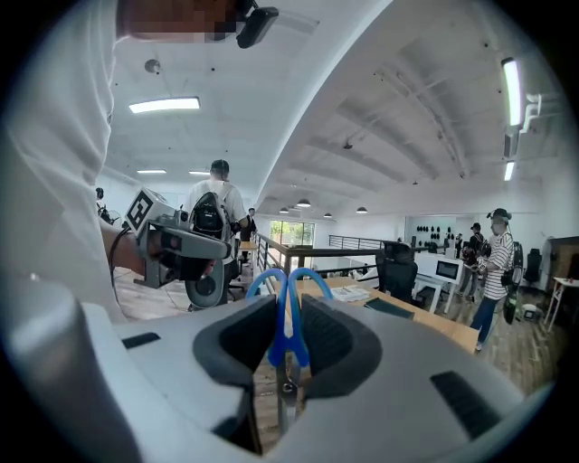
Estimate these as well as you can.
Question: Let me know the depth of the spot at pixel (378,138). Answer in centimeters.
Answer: 271.9cm or so.

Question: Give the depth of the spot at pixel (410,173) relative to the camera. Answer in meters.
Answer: Maybe 3.942m.

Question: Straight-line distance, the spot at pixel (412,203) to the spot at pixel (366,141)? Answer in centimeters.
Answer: They're about 375.8cm apart.

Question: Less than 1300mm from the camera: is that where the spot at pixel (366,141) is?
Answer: No

